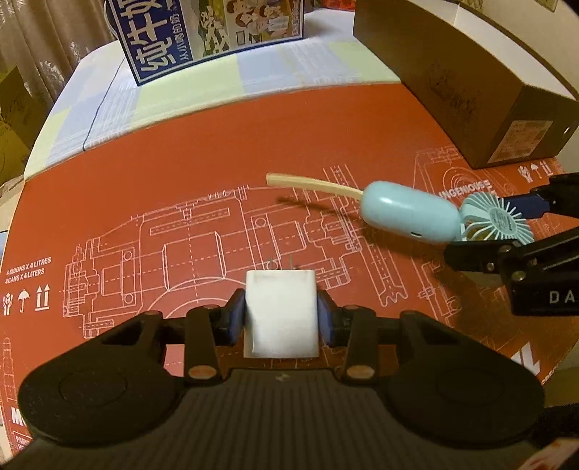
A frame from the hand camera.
Straight-line distance, the surface at (159, 128) to the surface at (209, 22): 7.0 inches.
From where the picture was taken, the surface at (176, 84) is about 12.3 inches away.
Looking through the camera, the surface at (413, 141) is about 9.8 inches away.
The camera is separated from the surface at (209, 22) by 11.2 inches.
Between the surface at (159, 128) and the surface at (488, 144), the one more in the foreground is the surface at (488, 144).
Measured point to point, the surface at (488, 144) and the surface at (176, 84) are 15.1 inches apart.
